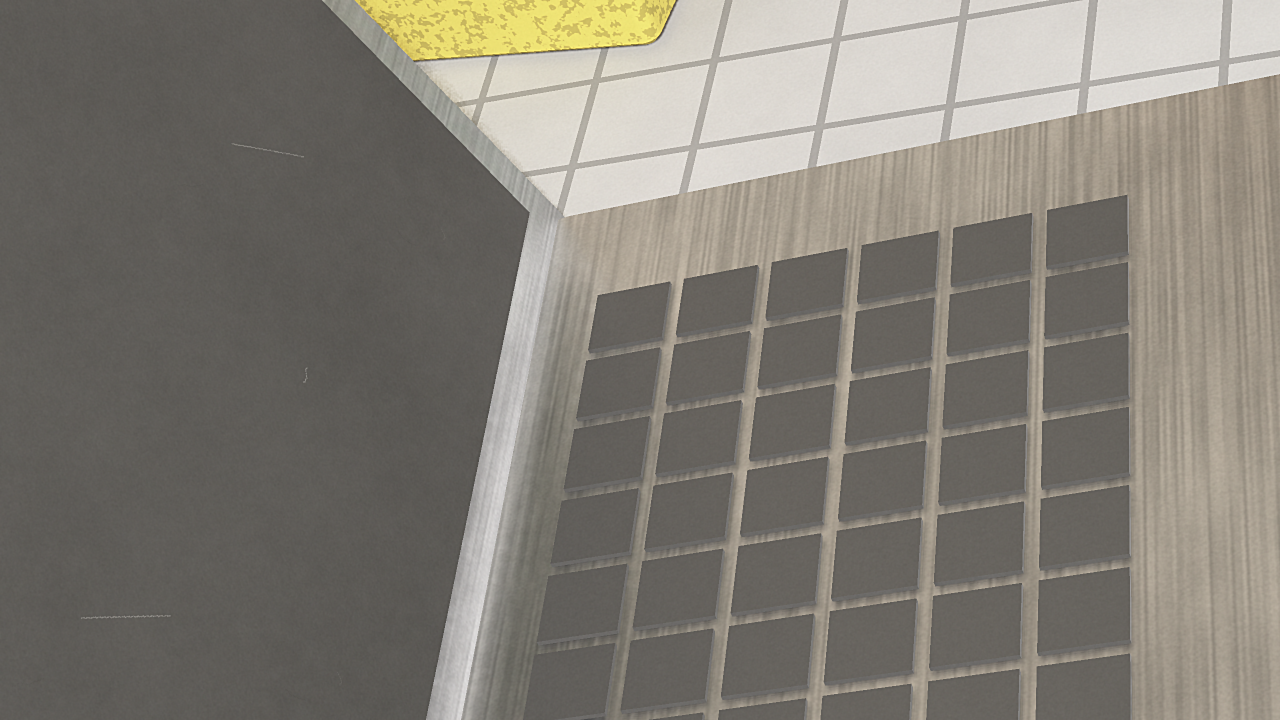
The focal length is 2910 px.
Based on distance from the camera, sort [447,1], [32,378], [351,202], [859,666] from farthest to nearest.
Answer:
[447,1], [351,202], [859,666], [32,378]

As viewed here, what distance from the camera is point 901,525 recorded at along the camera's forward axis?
525 millimetres

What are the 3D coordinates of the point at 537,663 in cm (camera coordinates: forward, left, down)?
(53.3, 1.9, 5.6)

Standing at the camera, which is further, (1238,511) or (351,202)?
(351,202)

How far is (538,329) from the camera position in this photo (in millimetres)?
602

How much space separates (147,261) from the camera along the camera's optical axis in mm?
506

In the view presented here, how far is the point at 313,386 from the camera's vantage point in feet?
1.744

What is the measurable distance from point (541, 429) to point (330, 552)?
74 mm

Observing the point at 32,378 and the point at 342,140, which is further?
the point at 342,140

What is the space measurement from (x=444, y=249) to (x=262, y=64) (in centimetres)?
5.5

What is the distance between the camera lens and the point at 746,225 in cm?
60.1

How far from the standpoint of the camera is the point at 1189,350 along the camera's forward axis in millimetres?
532

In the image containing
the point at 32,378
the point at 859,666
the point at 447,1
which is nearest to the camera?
the point at 32,378

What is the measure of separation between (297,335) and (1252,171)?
185 mm

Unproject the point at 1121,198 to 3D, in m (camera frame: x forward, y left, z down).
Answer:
(0.565, -0.093, -0.031)

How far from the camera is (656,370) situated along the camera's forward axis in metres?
0.578

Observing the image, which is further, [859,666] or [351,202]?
[351,202]

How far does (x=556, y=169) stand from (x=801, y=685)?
0.187 metres

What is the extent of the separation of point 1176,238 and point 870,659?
108mm

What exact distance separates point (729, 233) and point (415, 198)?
0.219ft

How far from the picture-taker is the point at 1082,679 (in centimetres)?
48.6

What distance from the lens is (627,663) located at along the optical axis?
0.525m

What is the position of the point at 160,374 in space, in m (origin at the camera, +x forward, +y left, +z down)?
(0.497, 0.082, 0.002)
